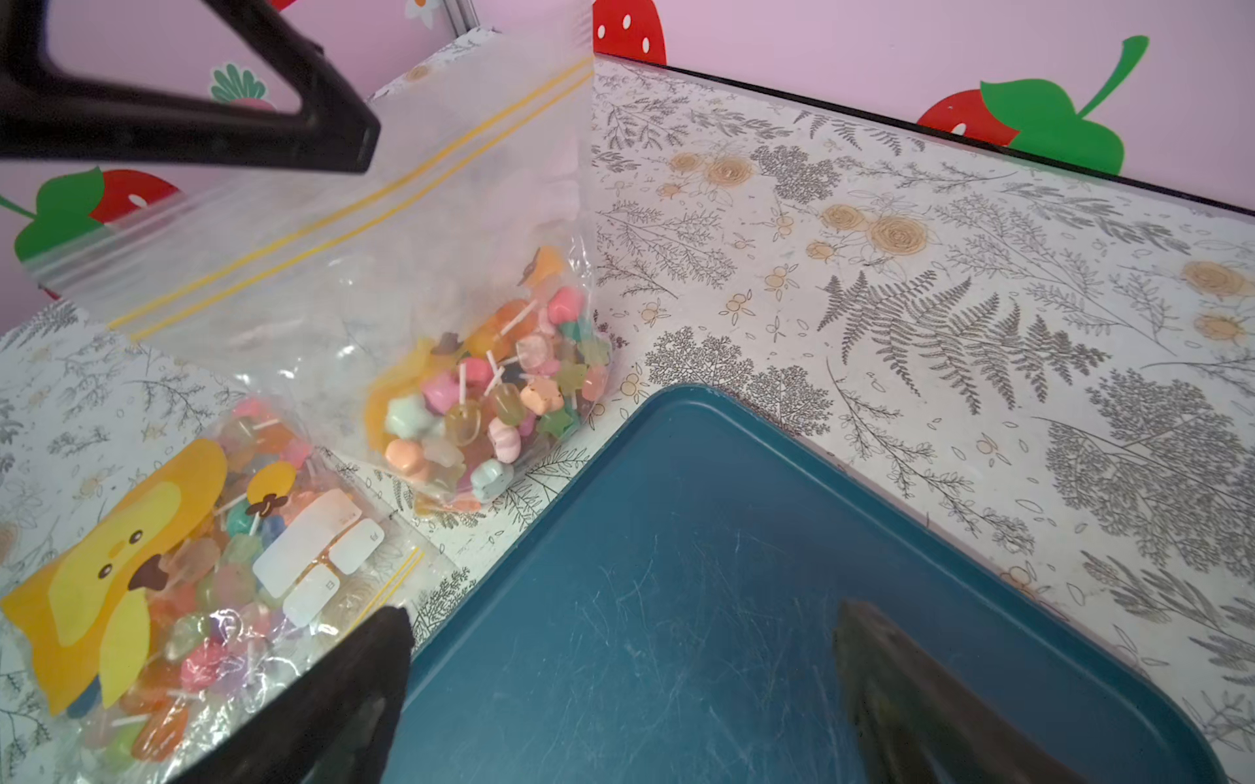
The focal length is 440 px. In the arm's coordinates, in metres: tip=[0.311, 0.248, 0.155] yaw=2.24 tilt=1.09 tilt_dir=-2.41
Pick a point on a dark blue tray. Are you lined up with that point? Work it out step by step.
Dark blue tray: at (634, 657)
Going straight down, the gripper lands at: (657, 680)
Error right in the picture ≈ -0.011 m
Error up in the picture ≈ 0.009 m
Picture right, in the arm's axes = (cos(yaw), sin(yaw)) = (cos(2.24), sin(2.24)) = (-0.620, 0.784)
Picture up, in the arm's axes = (-sin(yaw), cos(yaw)) = (-0.784, -0.620)
Move = error right · picture right + error up · picture up = -0.011 · (-0.620, 0.784) + 0.009 · (-0.784, -0.620) = (0.000, -0.014) m
Target = tip + move = (0.311, 0.248) + (0.000, -0.014) = (0.311, 0.234) m
Distance to move = √(0.000² + (-0.014)²) = 0.014 m
Lined up (within 0.02 m)? 0.014 < 0.02, so yes
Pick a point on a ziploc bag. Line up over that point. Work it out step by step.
Ziploc bag: at (246, 556)
Going straight down, the gripper lands at: (657, 680)
Error right in the picture ≈ -0.234 m
Error up in the picture ≈ 0.055 m
Picture right, in the arm's axes = (cos(yaw), sin(yaw)) = (cos(2.24), sin(2.24)) = (-0.620, 0.784)
Picture up, in the arm's axes = (-sin(yaw), cos(yaw)) = (-0.784, -0.620)
Move = error right · picture right + error up · picture up = -0.234 · (-0.620, 0.784) + 0.055 · (-0.784, -0.620) = (0.102, -0.218) m
Target = tip + move = (0.311, 0.248) + (0.102, -0.218) = (0.413, 0.030) m
Distance to move = √(0.102² + (-0.218)²) = 0.241 m
Lined up before the move (within 0.02 m)? 0.241 ≥ 0.02, so no
